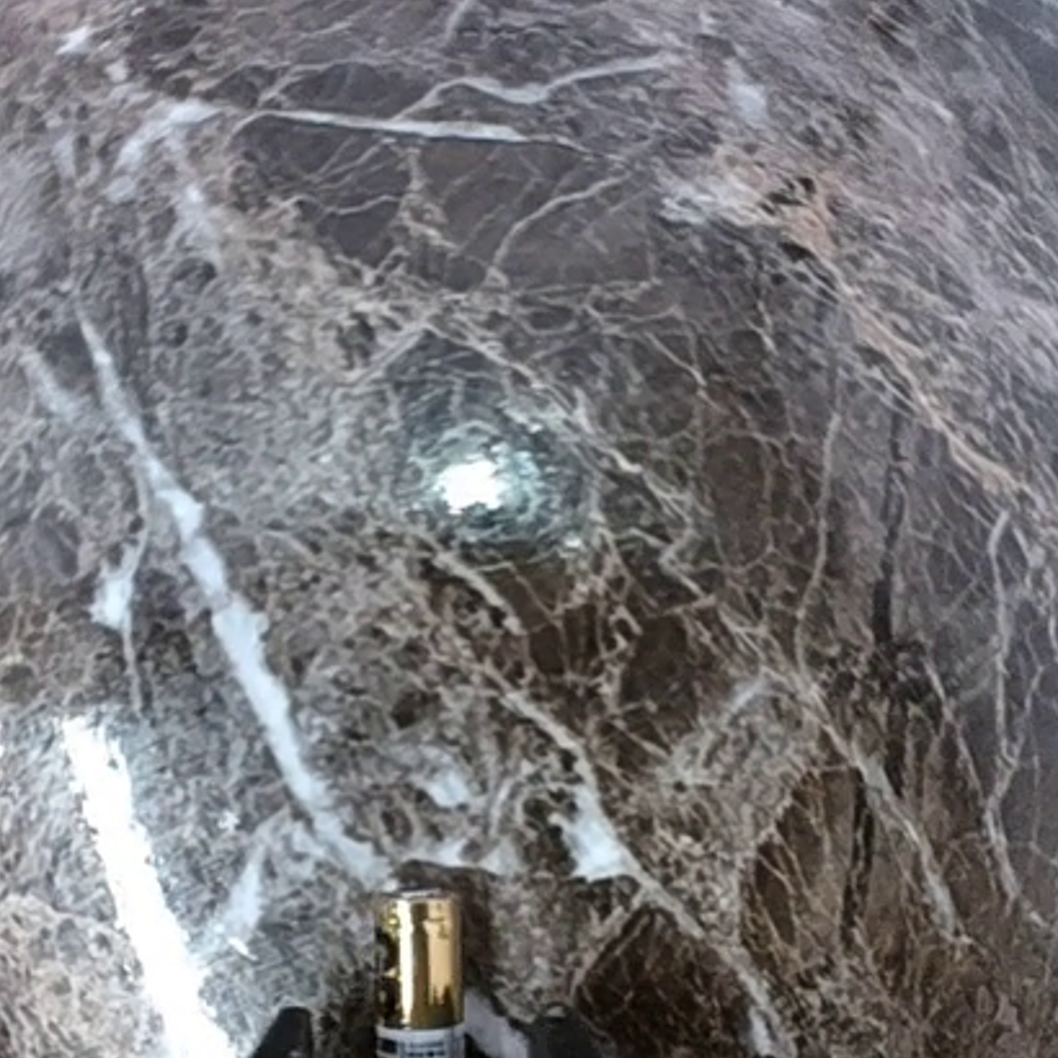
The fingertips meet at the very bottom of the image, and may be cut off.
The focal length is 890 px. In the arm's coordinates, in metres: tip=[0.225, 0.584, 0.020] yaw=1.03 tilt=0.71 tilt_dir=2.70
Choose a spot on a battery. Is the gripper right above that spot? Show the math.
Battery: pixel (419, 922)
Spot straight below the gripper: (423, 1045)
Offset right in the image ~ 0.000 m
Offset up in the image ~ 0.015 m
Image right, in the arm's axes = (cos(yaw), sin(yaw)) = (cos(1.03), sin(1.03)) = (0.515, 0.857)
Image up, in the arm's axes = (-sin(yaw), cos(yaw)) = (-0.857, 0.515)
Move = offset right * image right + offset up * image up = 0.000 * (0.515, 0.857) + 0.015 * (-0.857, 0.515) = (-0.013, 0.008) m
New position = tip + move = (0.225, 0.584) + (-0.013, 0.008) = (0.212, 0.592) m
Distance to move = sqrt((-0.013)**2 + 0.008**2) = 0.015 m
Lined up (within 0.02 m)? 0.015 < 0.02, so yes
